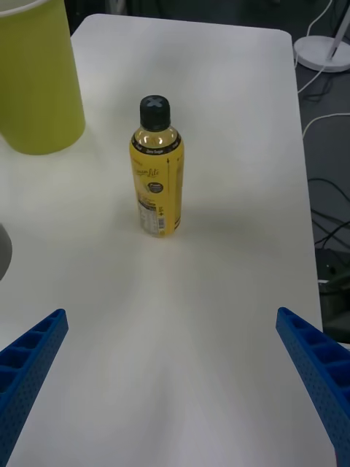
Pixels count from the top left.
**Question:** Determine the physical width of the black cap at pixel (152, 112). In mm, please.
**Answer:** About 29 millimeters.

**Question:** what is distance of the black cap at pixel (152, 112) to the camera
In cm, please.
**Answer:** About 27.7 centimeters.

